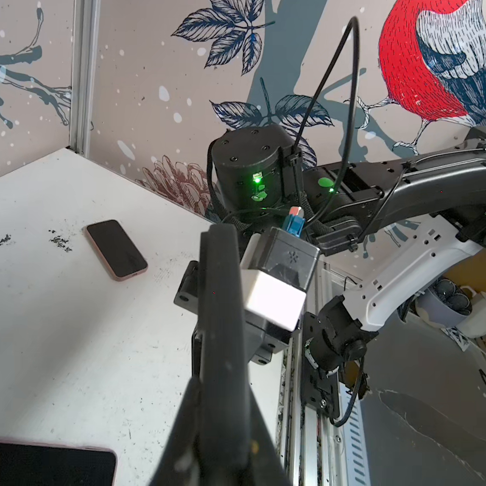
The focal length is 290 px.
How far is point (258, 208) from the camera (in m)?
0.248
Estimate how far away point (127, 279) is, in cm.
56.3
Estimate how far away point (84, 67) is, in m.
0.734
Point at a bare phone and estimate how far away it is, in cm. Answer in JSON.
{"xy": [123, 260], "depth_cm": 58.0}
